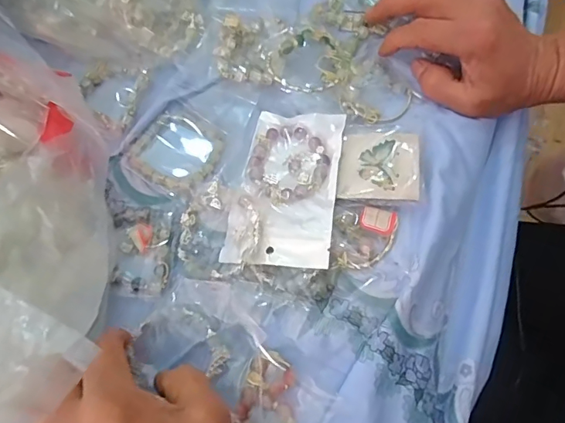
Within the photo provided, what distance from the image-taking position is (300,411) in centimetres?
28.8

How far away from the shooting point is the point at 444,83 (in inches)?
13.85

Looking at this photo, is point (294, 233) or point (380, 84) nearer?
point (294, 233)

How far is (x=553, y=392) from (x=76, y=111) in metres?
0.460

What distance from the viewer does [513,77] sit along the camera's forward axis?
0.341 metres

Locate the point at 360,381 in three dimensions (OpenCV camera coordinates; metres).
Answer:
(0.048, 0.105, 0.285)

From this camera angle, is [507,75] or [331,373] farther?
[507,75]

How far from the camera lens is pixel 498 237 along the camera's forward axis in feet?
1.207

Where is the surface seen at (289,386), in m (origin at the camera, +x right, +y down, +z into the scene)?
(0.005, 0.111, 0.294)

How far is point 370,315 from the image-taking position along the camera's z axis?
31.1 cm

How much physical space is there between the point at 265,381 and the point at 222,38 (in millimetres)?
272

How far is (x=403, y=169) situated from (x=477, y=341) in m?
0.140

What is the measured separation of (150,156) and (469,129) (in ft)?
0.811

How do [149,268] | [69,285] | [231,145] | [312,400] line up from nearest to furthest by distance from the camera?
1. [69,285]
2. [312,400]
3. [149,268]
4. [231,145]

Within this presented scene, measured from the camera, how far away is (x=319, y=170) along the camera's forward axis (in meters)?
0.336

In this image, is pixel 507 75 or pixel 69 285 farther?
pixel 507 75

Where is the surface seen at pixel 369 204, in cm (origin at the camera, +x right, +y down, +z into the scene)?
(6.3, -0.5, 33.1)

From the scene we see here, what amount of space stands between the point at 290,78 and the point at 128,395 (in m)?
0.257

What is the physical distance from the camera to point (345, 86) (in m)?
0.361

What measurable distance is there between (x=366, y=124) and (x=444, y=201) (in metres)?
0.083

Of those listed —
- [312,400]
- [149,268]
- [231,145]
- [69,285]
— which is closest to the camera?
[69,285]

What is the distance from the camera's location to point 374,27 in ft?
1.288

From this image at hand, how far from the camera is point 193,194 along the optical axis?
34.2 centimetres
